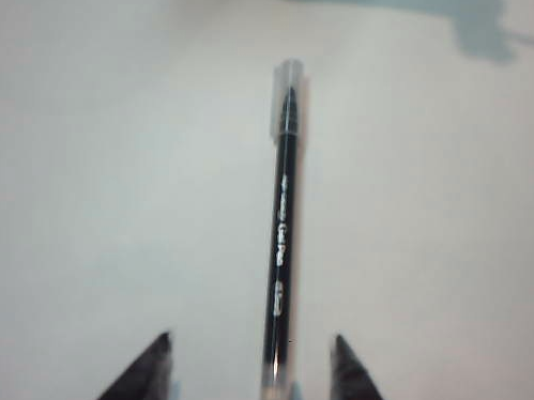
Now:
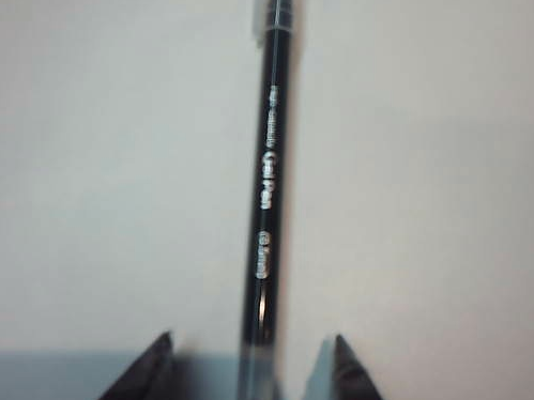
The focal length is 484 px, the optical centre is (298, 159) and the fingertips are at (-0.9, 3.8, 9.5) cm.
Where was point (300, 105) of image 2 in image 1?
[305, 189]
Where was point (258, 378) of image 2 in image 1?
[276, 387]
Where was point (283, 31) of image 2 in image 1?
[291, 135]
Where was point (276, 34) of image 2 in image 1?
[286, 137]
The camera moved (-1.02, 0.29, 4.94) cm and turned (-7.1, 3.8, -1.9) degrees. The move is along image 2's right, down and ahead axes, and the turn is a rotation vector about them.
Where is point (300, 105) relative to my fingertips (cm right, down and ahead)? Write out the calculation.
Match in image 1: (305, 189)
Lens distortion: small
Without the rotation = (305, 189) rotated by (7.1, -3.8, 1.9) degrees = (273, 129)
Disparity in x = 273 - 300 = -27 px
Pixels from centre = 273 - 298 = -25 px
Depth = (focal length * move right - pixels from centre * move ahead) / disparity = (484 * (-1.02) - (-25) * 4.94) / (-27) = (-493.68 - (-123.5)) / (-27) = -370.18 / (-27) = 13.7 cm
Right of the camera = (x - centre x) * depth / focal length = (300 - 298) * 13.7 / 484 = 0.1 cm
Down from the camera = (y - centre y) * depth / focal length = (105 - 159) * 13.7 / 484 = -1.5 cm
Offset = (right, down, depth) - fingertips = (0.1, -1.5, 13.7) - (-0.9, 3.8, 9.5) = (1.0, -5.3, 4.2) cm
Between the fingers? no
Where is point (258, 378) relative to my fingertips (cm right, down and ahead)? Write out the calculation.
Match in image 1: (276, 387)
Lens distortion: small
Without the rotation = (276, 387) rotated by (7.1, -3.8, 1.9) degrees = (239, 317)
Disparity in y = 317 - 378 = -61 px
Pixels from centre = 317 - 159 = 158 px
Depth = (focal length * move down - pixels from centre * move ahead) / disparity = (484 * 0.29 - 158 * 4.94) / (-61) = (140.36 - 780.52) / (-61) = -640.16 / (-61) = 10.5 cm
Right of the camera = (x - centre x) * depth / focal length = (258 - 298) * 10.5 / 484 = -0.9 cm
Down from the camera = (y - centre y) * depth / focal length = (378 - 159) * 10.5 / 484 = 4.8 cm
Offset = (right, down, depth) - fingertips = (-0.9, 4.8, 10.5) - (-0.9, 3.8, 9.5) = (0.0, 1.0, 1.0) cm
Between the fingers? maybe
